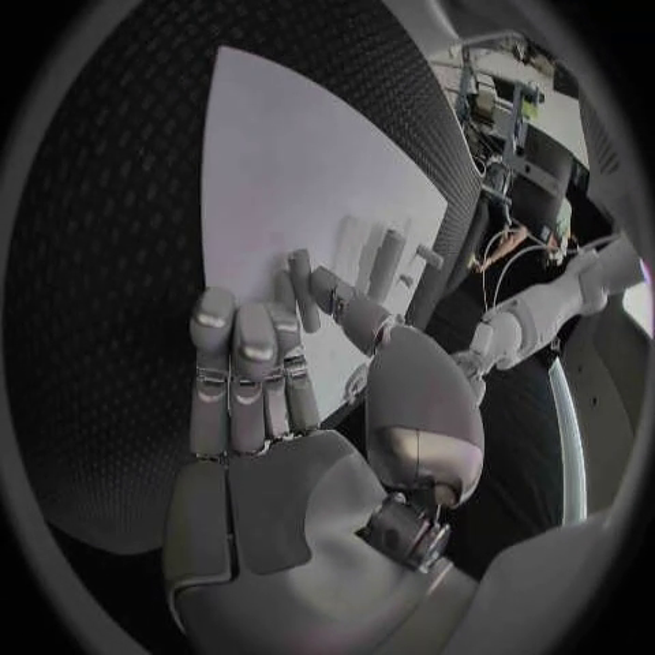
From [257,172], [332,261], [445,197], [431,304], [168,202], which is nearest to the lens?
[168,202]

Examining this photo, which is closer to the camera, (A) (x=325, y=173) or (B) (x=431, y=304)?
(A) (x=325, y=173)

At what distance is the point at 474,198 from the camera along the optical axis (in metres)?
0.418

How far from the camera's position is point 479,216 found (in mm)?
944

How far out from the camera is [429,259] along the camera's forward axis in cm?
24.4

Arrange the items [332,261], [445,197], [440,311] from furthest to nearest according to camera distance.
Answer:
1. [440,311]
2. [445,197]
3. [332,261]

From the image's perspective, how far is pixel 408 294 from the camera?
1.136 ft

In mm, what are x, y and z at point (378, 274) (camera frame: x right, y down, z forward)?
(57, -42, 180)

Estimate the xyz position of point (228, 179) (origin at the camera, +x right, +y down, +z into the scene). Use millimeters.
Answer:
(-49, -62, 78)

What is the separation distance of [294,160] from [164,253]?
86mm

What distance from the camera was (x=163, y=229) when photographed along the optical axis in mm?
69

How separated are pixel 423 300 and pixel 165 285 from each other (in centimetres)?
56.0

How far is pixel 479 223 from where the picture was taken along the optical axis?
97.0cm

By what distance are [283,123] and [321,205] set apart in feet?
0.179

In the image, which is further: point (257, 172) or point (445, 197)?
point (445, 197)

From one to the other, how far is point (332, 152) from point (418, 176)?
0.141m

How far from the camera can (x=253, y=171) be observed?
84mm

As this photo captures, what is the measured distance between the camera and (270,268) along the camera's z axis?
0.124 meters

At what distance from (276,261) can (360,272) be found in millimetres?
101

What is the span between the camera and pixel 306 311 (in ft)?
0.464

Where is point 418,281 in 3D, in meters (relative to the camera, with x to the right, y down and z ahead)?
(0.202, -0.076, 0.356)

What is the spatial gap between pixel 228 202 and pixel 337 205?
3.26 inches
